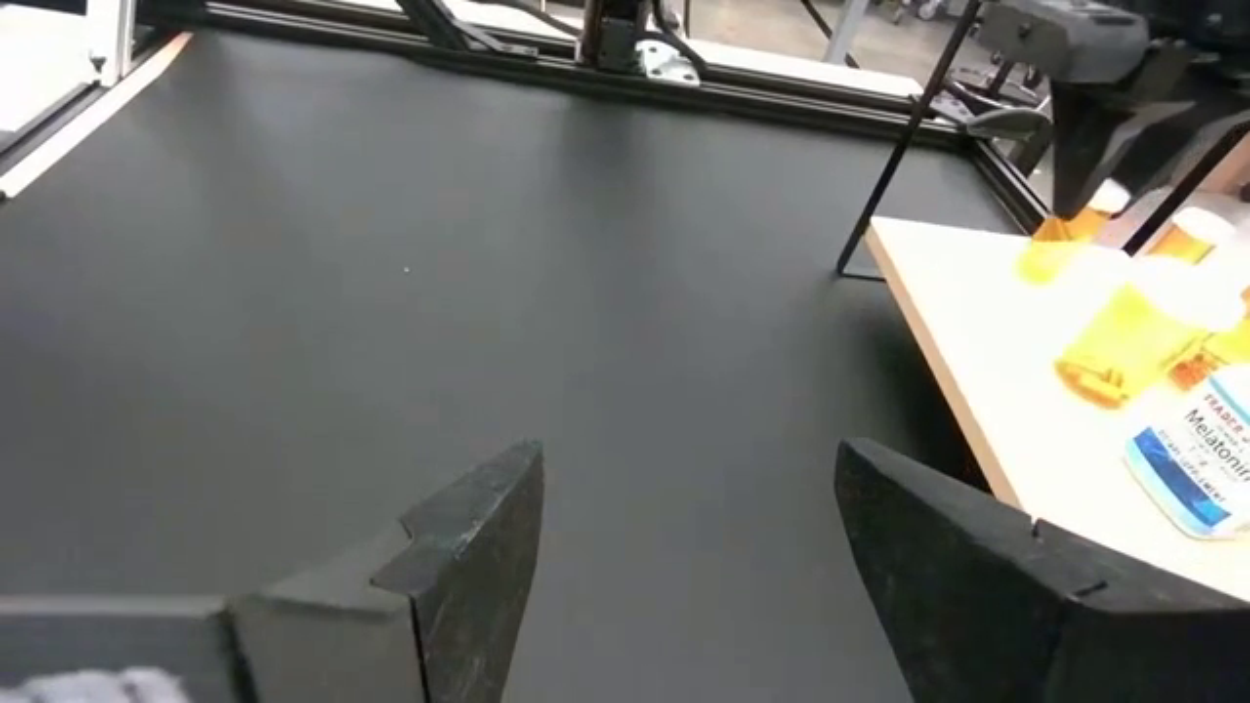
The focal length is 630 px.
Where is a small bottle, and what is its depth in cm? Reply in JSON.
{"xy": [1061, 235], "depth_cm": 36.4}
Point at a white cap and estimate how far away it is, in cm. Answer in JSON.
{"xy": [1114, 196], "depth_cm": 32.0}
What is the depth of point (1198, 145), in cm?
30.0
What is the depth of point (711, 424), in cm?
32.4
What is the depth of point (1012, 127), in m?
0.607
